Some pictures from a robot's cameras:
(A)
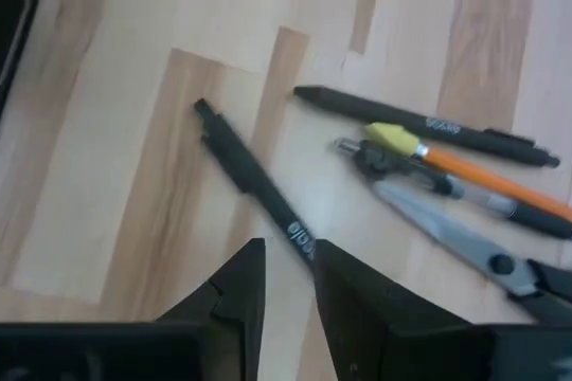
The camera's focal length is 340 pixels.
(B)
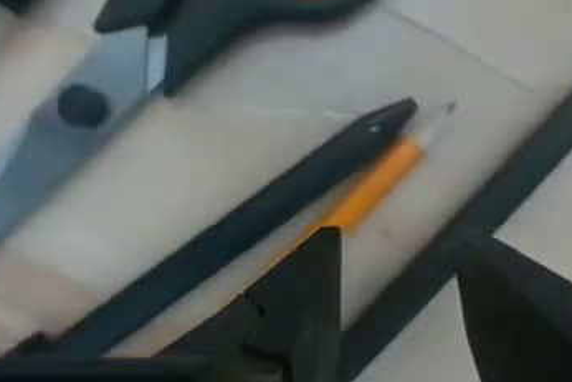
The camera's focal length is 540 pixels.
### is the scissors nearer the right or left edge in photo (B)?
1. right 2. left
2

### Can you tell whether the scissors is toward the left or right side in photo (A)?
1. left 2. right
2

